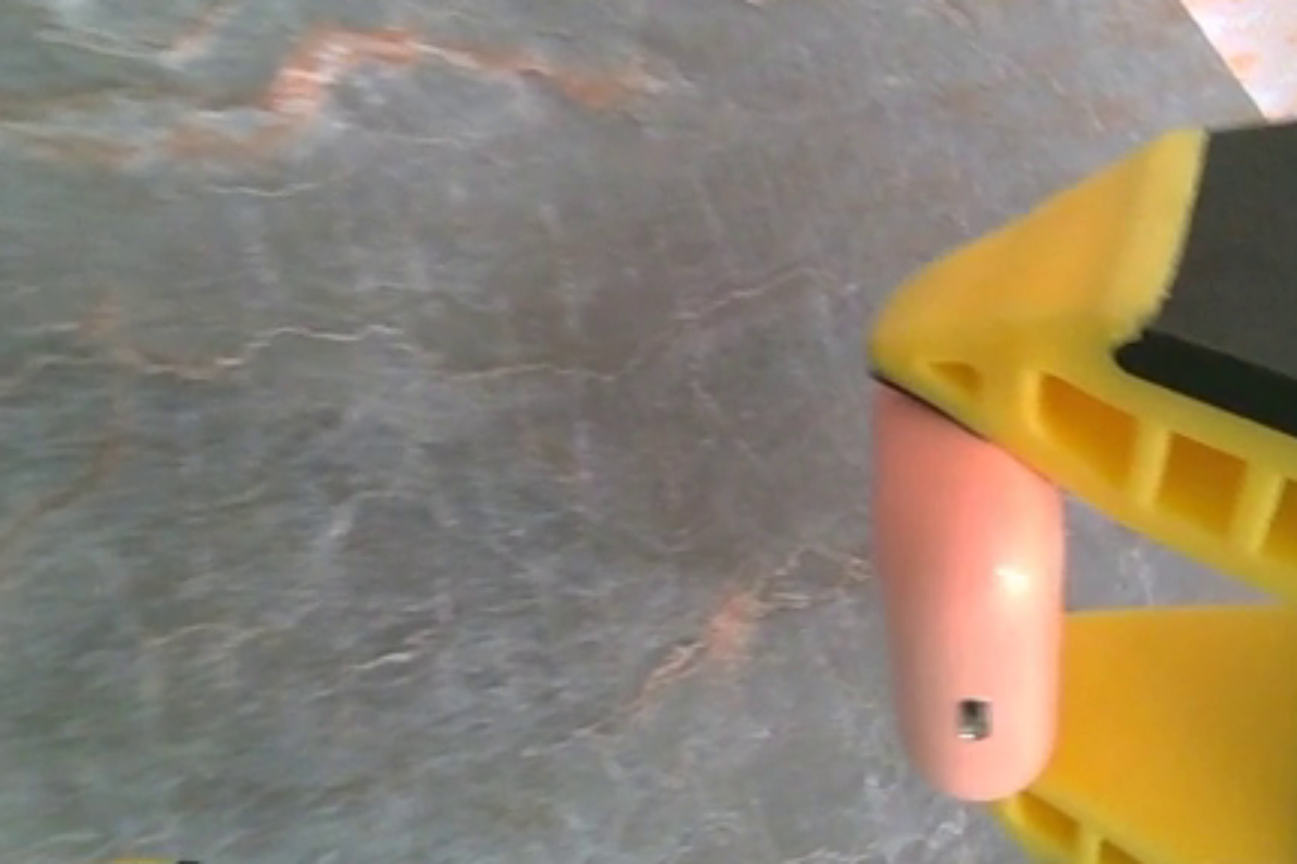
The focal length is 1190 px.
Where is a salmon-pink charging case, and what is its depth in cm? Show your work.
Position in the image: (970, 525)
Edge pixels: (883, 593), (1060, 593)
Size in the image = 1060 - 883 = 177 px
Real size ≈ 2.0 cm
Distance = focal length * real size / size in the image = 1190 * 2.0 / 177 = 13.4 cm
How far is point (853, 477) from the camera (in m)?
0.255
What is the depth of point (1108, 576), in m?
0.350
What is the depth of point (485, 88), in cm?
19.4
